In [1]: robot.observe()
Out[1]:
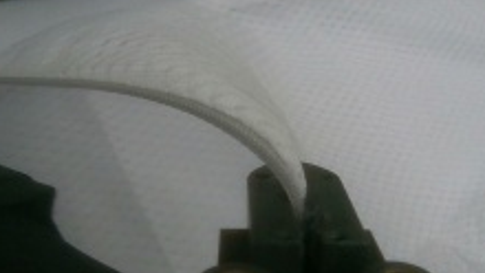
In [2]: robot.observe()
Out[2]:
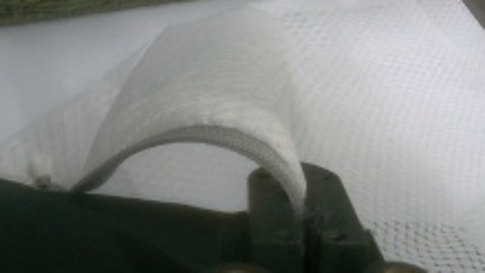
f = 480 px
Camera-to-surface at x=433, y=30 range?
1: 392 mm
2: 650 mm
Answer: 1
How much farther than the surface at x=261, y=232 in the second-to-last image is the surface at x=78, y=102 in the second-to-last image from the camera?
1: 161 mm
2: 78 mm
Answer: 1
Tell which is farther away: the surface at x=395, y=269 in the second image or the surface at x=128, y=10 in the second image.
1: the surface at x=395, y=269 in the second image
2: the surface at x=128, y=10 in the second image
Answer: 2
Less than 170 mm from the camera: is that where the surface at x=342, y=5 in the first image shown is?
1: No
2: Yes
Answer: 1
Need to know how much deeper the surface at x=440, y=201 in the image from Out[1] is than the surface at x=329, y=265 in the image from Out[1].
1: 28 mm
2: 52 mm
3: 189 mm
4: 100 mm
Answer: 3
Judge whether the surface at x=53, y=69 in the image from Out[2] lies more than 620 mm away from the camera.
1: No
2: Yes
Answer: 1
